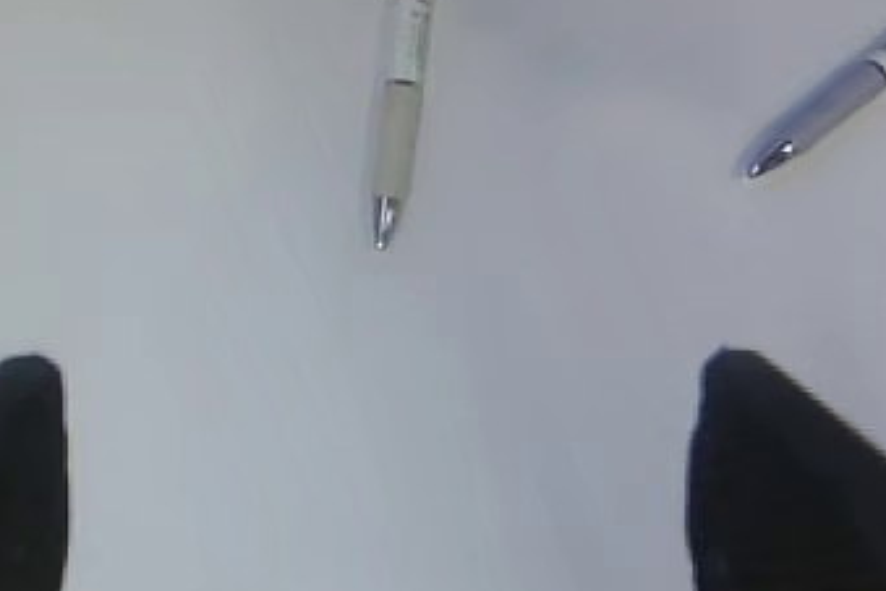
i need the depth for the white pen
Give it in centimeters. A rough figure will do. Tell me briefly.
42 cm from the camera.
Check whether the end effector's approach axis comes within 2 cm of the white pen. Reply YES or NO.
NO
